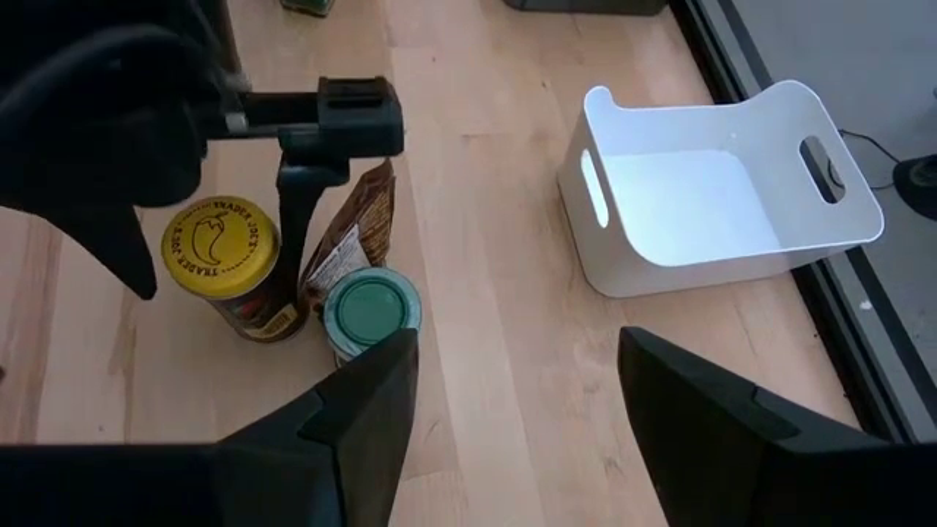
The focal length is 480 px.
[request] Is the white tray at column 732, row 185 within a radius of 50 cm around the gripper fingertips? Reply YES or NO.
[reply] YES
